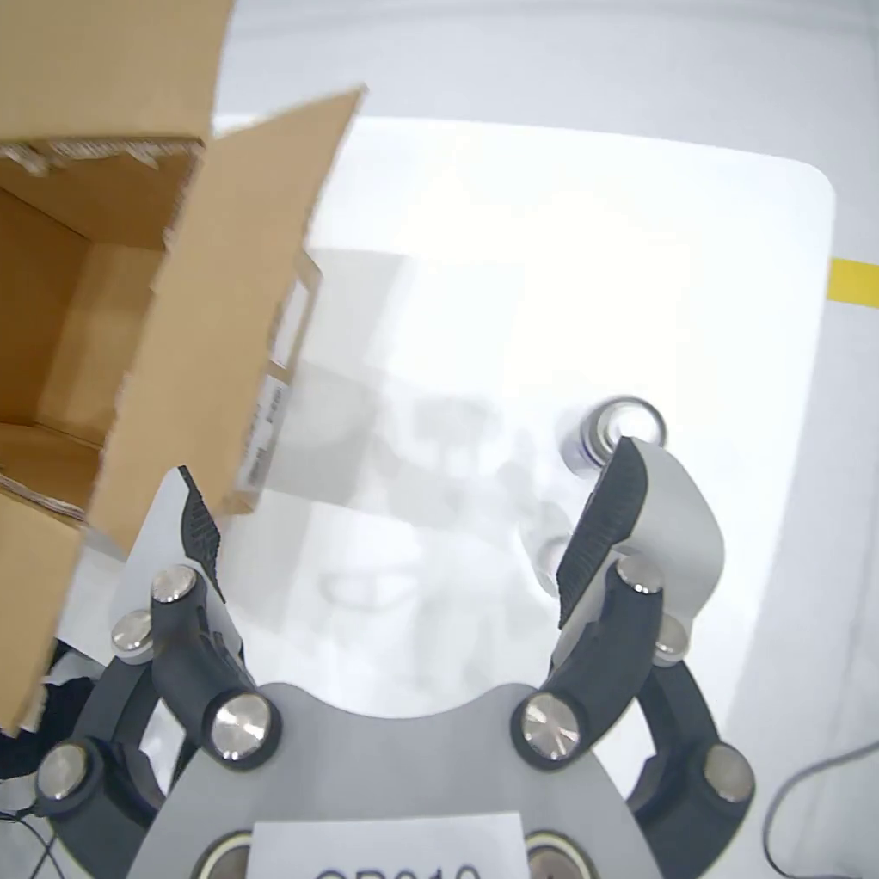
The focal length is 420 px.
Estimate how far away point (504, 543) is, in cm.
32.2
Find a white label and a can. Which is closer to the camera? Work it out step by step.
White label: pixel (452, 845), depth ≈ 4.6 cm
Can: pixel (621, 416), depth ≈ 21.9 cm
Comparison: 4.6 < 21.9
Closer to the camera: white label
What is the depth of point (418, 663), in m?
0.325
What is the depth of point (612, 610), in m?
0.070
